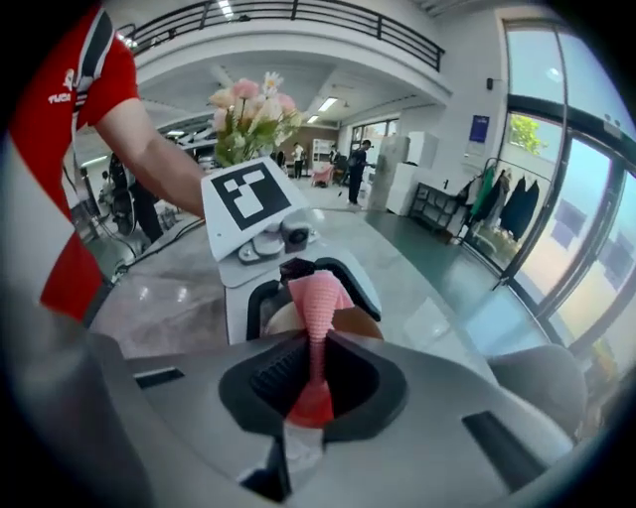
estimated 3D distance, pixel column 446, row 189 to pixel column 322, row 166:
3183 millimeters
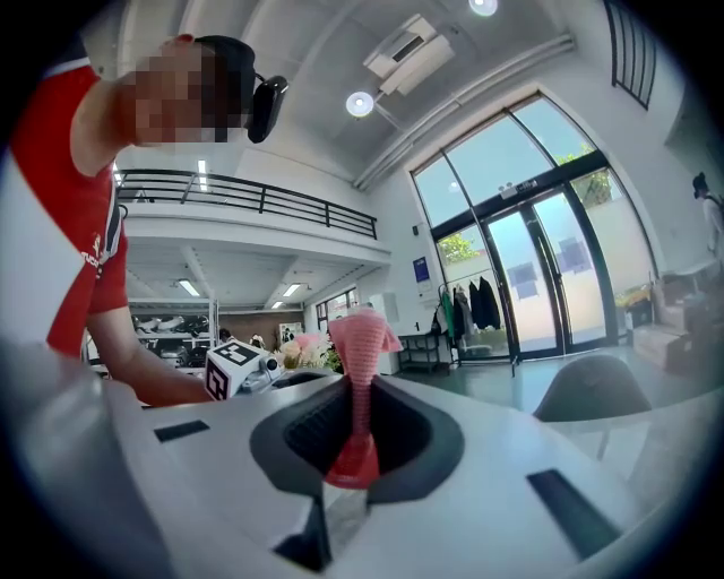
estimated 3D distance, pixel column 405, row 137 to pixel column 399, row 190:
1197 millimeters
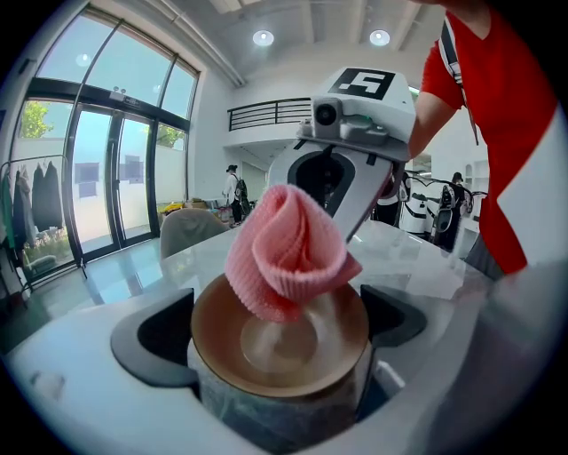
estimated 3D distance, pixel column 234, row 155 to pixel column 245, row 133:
1040 millimeters
